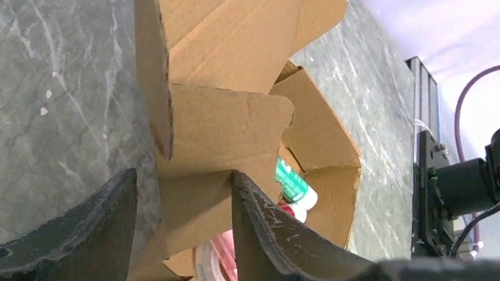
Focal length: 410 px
Operator: If you rotated this photo by 180 degrees, would the green glue stick near (x=298, y=193) be the higher of the two, compared with the tape roll near (x=220, y=280)?
A) no B) yes
Robot: A) no
Operator: If the arm must stay on the far side of the tape roll near (x=220, y=280) from the green glue stick near (x=298, y=193), which side of the tape roll near (x=220, y=280) should it be on, left or right?
A) right B) left
Robot: B) left
Operator: From the camera's view, would pushing the green glue stick near (x=298, y=193) on its left side make it slide toward the tape roll near (x=220, y=280)?
A) no B) yes
Robot: A) no
